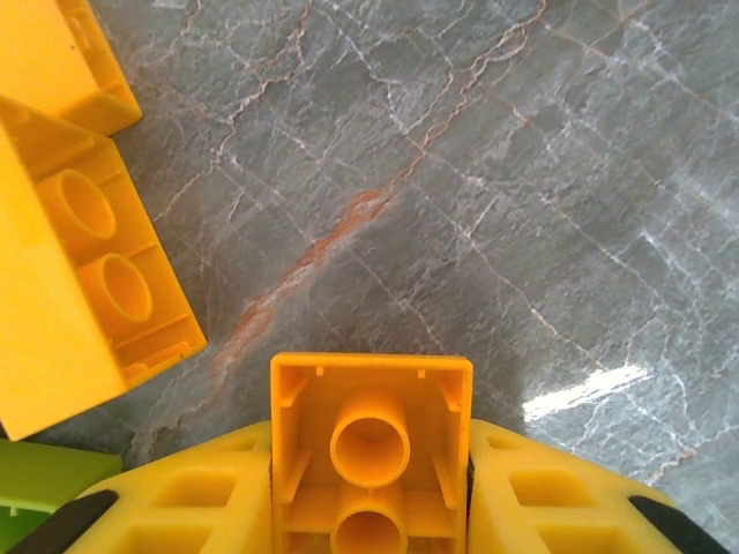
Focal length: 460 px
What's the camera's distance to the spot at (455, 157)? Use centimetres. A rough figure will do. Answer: About 9 cm
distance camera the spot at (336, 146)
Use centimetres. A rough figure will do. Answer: About 9 cm
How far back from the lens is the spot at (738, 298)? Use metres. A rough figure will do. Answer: About 0.09 m
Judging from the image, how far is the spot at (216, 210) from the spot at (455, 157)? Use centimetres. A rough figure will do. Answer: About 5 cm
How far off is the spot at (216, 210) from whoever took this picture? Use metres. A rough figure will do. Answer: About 0.09 m
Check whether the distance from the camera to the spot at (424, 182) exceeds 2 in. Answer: Yes
